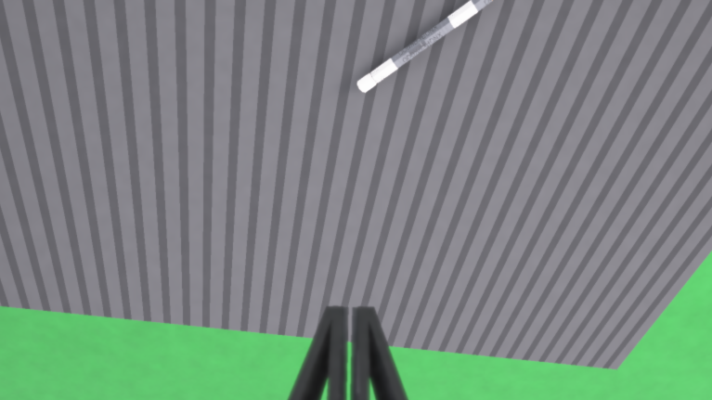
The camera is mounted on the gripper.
Q1. How far does the hand have to reach forward to get level with pixel 674,266? Report lengths in cm. No need to be exact. Return JSON.
A1. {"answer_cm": 24}

Q2. Is the closest approach of the TCP's axis to the pencil @ 421,43 within 2 cm? Return JSON.
A2. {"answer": false}

Q3. In the left-right direction, how far is pixel 244,293 from the fingers? Report lengths in cm. No need to be exact. Return JSON. Positive means left.
A3. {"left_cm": 9}

Q4. How far should I advance the hand so its fingertips are level with the pencil @ 421,43? Report lengths in cm. No need to be exact. Return JSON.
A4. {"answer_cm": 22}

Q5. For pixel 674,266, what's the left/right correction for the gripper? Report lengths in cm. No need to be exact. Return JSON. Use signs: + is left.
A5. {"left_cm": -26}

Q6. Moving forward 58 cm along where it's aimed, does the hand stay short of pixel 244,293? Return JSON.
A6. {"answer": false}

